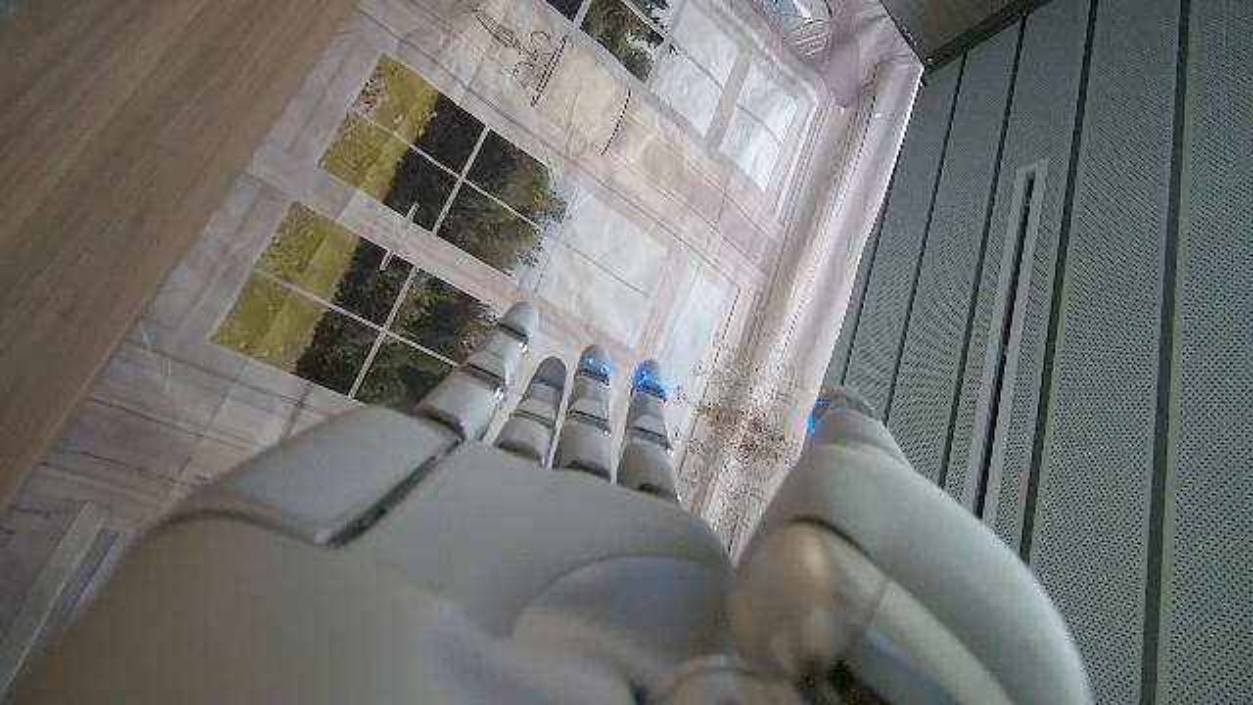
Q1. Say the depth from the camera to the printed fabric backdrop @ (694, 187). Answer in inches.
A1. Somewhere near 26.6 inches.

